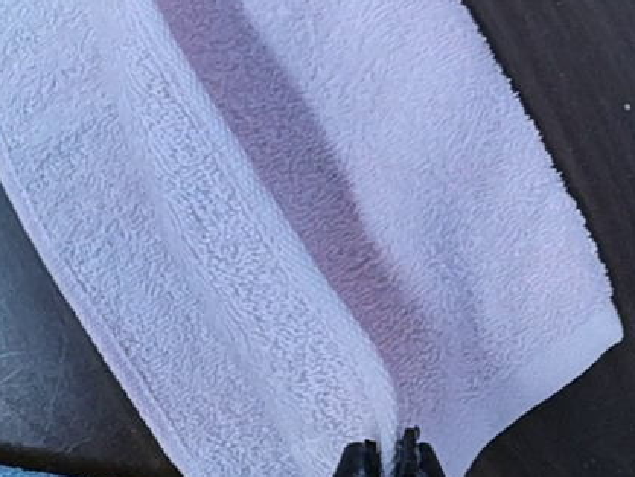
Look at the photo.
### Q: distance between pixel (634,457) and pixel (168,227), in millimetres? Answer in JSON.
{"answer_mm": 189}

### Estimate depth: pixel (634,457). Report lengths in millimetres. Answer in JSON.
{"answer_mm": 165}

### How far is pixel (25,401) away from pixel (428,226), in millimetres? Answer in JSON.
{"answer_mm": 141}

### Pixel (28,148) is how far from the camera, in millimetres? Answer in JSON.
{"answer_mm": 144}

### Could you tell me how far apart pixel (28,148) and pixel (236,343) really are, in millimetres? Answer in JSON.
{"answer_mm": 88}

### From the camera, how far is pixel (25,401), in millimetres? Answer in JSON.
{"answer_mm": 142}

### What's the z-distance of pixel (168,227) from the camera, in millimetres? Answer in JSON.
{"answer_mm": 145}

